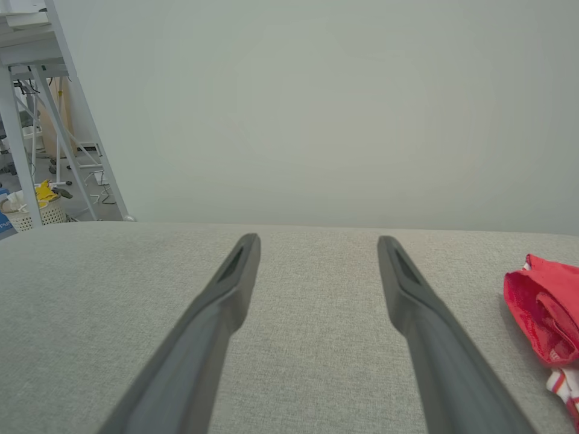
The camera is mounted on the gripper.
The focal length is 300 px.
Q: Depth ordering question: point 470,87 in front of point 114,168 relative to the camera?
1: No 2: Yes
A: 2: Yes
Q: distance camera point 407,185
1: 61.1 cm 2: 106.4 cm 3: 35.1 cm 4: 185.0 cm
A: 1: 61.1 cm
Q: Out of point 109,35 and point 475,181, which is closer in?
1: point 475,181 2: point 109,35
A: 1: point 475,181
Q: Please tell me the depth of point 224,140 as seen from the camera.
1: 69.0 cm 2: 43.8 cm
A: 1: 69.0 cm
